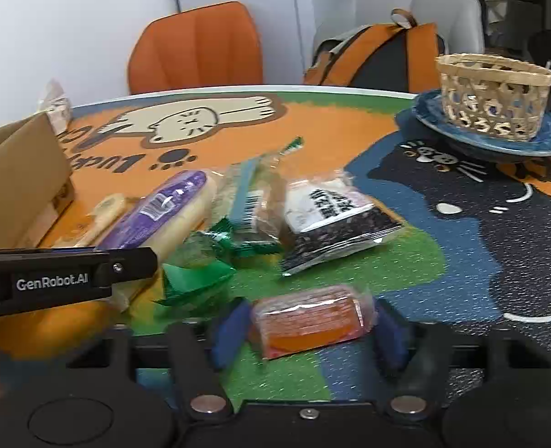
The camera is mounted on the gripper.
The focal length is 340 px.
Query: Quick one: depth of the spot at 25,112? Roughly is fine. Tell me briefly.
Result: Depth: 74 cm.
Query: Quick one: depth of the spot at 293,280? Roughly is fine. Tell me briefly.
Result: Depth: 19 cm.
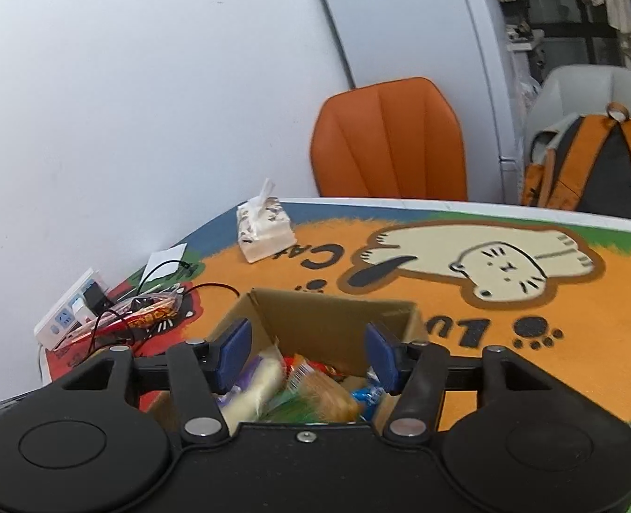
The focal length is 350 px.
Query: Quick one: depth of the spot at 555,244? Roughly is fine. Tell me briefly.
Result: Depth: 37 cm.
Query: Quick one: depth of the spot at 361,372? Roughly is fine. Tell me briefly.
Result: Depth: 30 cm.
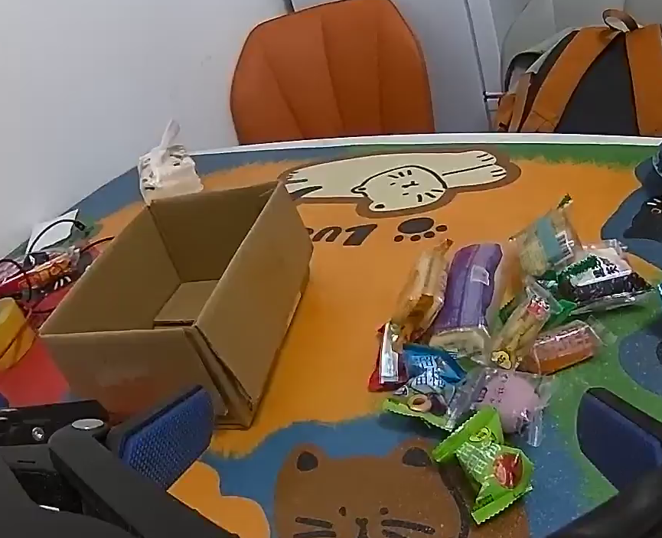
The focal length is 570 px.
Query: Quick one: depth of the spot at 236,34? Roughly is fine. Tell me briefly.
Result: Depth: 131 cm.
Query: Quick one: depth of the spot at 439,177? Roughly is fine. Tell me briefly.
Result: Depth: 66 cm.
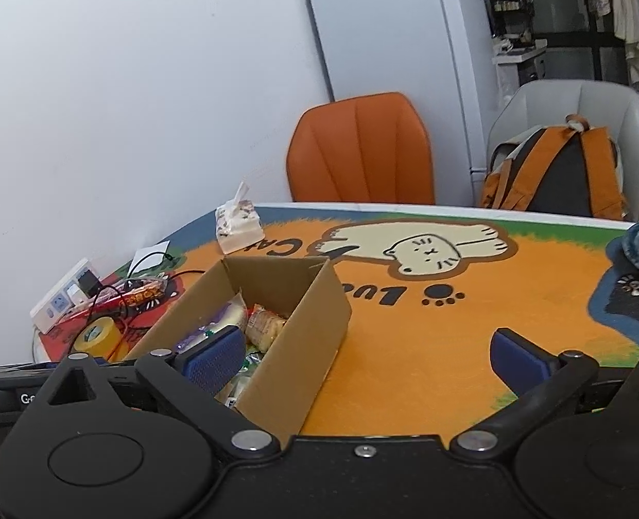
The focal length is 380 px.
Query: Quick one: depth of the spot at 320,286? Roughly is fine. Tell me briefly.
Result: Depth: 38 cm.
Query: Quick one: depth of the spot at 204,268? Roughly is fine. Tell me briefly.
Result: Depth: 72 cm.
